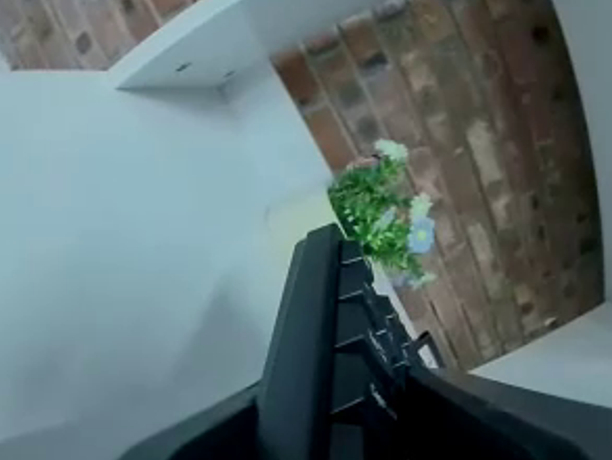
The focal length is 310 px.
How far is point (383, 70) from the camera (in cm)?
46.4
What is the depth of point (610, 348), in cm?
47.5
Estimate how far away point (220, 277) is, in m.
0.23
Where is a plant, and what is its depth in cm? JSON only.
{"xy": [391, 224], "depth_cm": 32.0}
